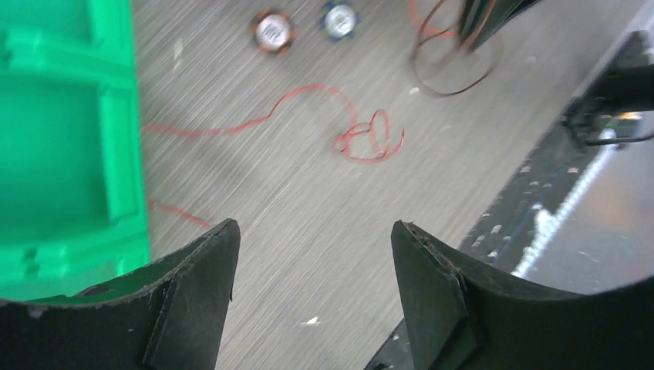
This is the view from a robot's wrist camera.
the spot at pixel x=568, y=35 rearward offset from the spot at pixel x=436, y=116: 65 mm
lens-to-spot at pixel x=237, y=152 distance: 308 mm
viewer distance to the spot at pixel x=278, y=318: 348 mm
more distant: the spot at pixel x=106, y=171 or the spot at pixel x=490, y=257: the spot at pixel x=490, y=257
